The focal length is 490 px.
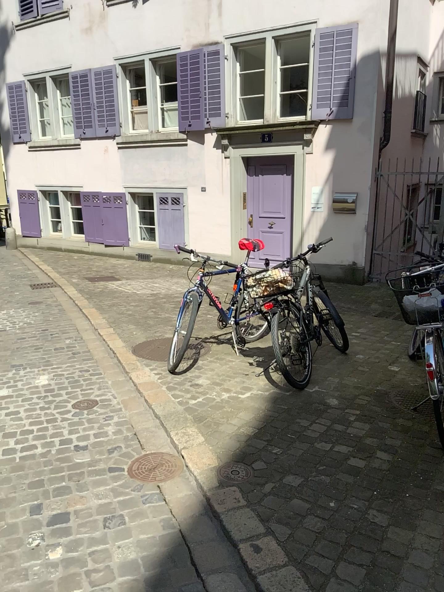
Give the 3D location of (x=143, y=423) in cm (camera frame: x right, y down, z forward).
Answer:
(-50, 81, 312)

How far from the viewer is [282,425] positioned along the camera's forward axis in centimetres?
303

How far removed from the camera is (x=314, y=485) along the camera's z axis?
2.41 meters

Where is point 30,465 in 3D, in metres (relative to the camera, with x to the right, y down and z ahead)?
(-1.04, 0.92, 2.68)

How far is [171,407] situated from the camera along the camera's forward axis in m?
3.30

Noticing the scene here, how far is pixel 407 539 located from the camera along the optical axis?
2055mm

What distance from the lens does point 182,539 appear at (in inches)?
82.6

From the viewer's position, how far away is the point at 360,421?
3145mm

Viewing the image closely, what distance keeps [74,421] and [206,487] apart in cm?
116

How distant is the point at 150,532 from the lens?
214 cm

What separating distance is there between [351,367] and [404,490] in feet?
5.90

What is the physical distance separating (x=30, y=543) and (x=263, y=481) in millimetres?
1081

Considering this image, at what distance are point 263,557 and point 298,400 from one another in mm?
1566

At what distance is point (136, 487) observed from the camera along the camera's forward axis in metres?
2.46

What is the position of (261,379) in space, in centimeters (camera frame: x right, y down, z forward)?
(29, 65, 376)

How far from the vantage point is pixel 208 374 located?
3.83 meters
